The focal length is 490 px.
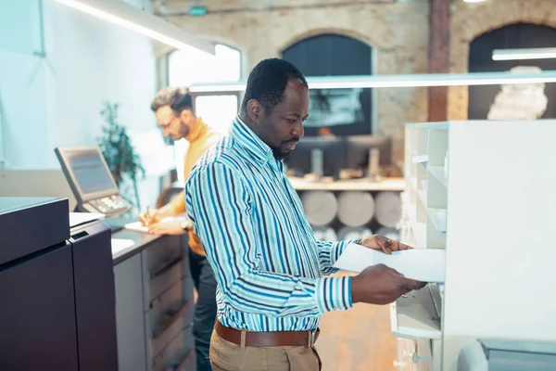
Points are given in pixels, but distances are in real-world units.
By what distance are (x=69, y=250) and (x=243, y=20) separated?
553 cm

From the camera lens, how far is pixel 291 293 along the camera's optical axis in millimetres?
1175

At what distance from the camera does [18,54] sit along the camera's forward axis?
403 cm

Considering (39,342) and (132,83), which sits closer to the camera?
(39,342)

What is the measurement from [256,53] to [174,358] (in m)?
4.53

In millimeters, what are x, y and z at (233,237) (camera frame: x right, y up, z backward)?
(-106, -123, -1162)

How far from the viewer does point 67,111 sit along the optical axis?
4582 mm

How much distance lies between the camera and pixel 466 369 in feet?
4.40

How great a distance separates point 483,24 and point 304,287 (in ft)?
18.6

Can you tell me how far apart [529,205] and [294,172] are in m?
4.40

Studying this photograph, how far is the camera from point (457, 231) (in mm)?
1434

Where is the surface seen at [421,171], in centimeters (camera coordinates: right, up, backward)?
(74, 7, -255)

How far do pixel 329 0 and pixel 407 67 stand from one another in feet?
4.18

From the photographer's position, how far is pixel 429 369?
5.63 feet

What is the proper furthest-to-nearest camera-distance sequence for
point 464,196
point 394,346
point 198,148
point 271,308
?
point 394,346
point 198,148
point 464,196
point 271,308

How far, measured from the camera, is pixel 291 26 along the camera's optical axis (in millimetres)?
6309

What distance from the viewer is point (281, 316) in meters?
1.27

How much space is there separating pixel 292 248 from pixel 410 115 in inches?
205

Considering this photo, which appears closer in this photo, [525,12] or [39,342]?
[39,342]

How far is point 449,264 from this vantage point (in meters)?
1.45

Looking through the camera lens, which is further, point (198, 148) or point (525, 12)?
point (525, 12)

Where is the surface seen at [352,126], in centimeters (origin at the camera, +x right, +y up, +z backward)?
(96, 76, -637)

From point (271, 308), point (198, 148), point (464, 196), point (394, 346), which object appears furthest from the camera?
point (394, 346)
